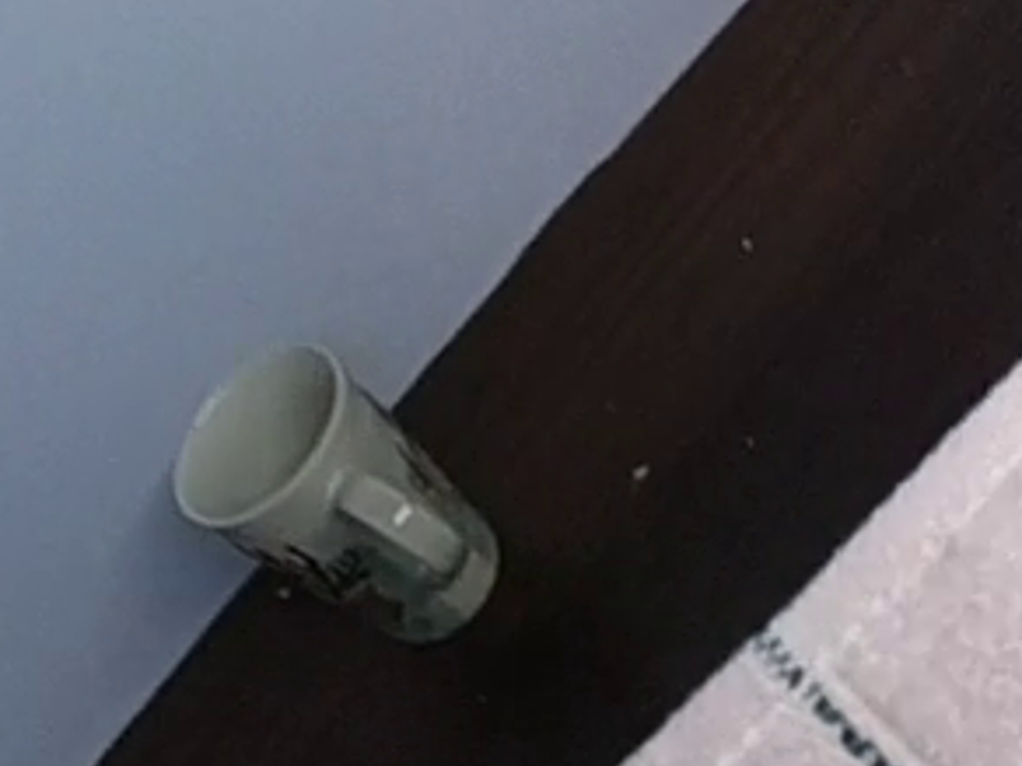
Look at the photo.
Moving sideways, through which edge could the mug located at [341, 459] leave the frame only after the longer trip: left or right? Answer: Right.
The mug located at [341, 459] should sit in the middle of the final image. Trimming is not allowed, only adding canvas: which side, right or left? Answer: Left.
